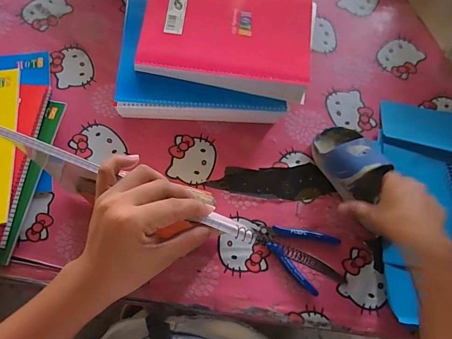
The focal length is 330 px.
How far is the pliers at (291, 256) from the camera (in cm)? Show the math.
Opposite edges: (252, 229), (318, 293)
Actual size across the view ≈ 13.1 cm
Size in pixels = sqrt((318 - 252)^2 + (293 - 229)^2) = 92 px
Depth = focal length * actual size / size in pixels = 330 * 13.1 / 92 = 47.0 cm
